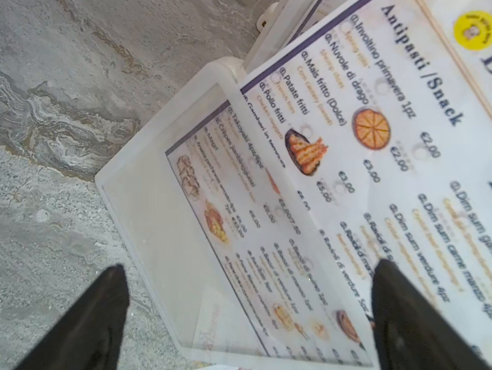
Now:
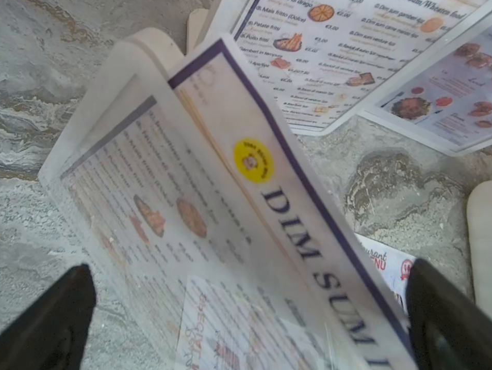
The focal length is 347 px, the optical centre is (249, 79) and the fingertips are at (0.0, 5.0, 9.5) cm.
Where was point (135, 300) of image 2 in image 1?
[160, 295]
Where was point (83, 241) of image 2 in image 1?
[123, 237]
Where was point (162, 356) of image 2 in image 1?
[179, 349]
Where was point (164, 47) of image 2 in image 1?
[236, 67]
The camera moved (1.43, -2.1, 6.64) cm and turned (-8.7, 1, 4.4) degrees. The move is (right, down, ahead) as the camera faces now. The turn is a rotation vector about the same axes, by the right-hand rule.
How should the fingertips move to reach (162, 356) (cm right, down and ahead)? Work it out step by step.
Match in image 1: (179, 349)
Lens distortion: small
Corrected for the turn = (179, 349) rotated by (8.7, -1, -4.4) degrees = (197, 278)
Disparity in y = 278 - 356 = -78 px
Pixels from centre = 278 - 79 = 199 px
Depth = (focal length × move down - pixels from centre × move ahead) / disparity = (347 × (-2.1) - 199 × 6.64) / (-78) = (-728.7 - 1321.36) / (-78) = -2050.06 / (-78) = 26.3 cm
Right of the camera ≈ -6.6 cm
Down from the camera ≈ 19.7 cm
From the fingertips = (right, down, depth) - fingertips = (-6.6, 19.7, 26.3) - (0.0, 5.0, 9.5) = (-6.6, 14.7, 16.8) cm
Would closing now pinch that exact spot? no
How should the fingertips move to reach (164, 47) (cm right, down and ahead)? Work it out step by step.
Match in image 1: (236, 67)
Lens distortion: small
Corrected for the turn = (236, 67) rotated by (8.7, -1, -4.4) degrees = (227, 15)
Disparity in x = 227 - 164 = 63 px
Pixels from centre = 227 - 249 = -22 px
Depth = (focal length × move right - pixels from centre × move ahead) / disparity = (347 × 1.43 - (-22) × 6.64) / 63 = (496.21 - (-146.08)) / 63 = 642.29 / 63 = 10.2 cm
Right of the camera = (x - centre x) × depth / focal length = (164 - 249) × 10.2 / 347 = -2.5 cm
Down from the camera = (y - centre y) × depth / focal length = (47 - 79) × 10.2 / 347 = -0.9 cm
From the fingertips = (right, down, depth) - fingertips = (-2.5, -0.9, 10.2) - (0.0, 5.0, 9.5) = (-2.5, -5.9, 0.7) cm
Would closing now pinch that exact spot? no
